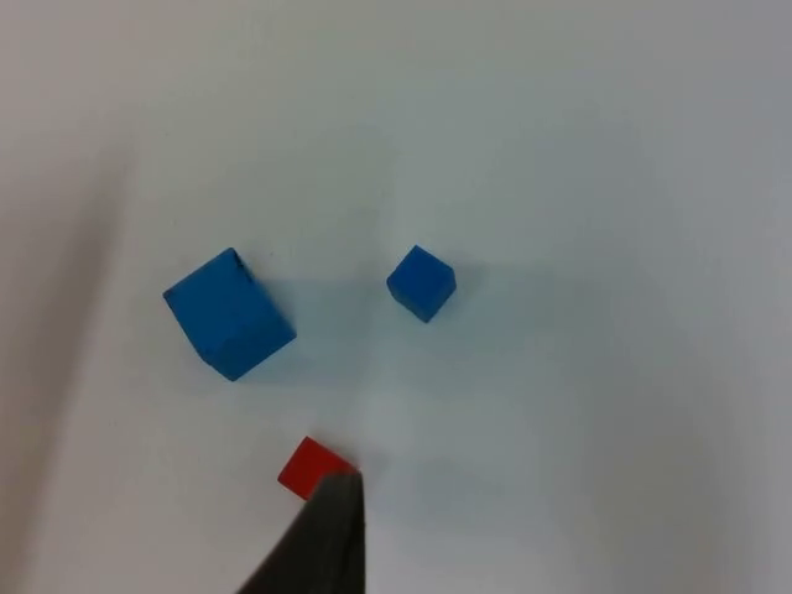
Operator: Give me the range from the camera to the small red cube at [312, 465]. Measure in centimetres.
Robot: 41 cm
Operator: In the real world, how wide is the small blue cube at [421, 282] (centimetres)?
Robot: 4 cm
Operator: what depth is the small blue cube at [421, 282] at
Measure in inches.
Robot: 17 in
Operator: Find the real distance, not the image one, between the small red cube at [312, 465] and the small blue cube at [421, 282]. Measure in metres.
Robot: 0.12 m
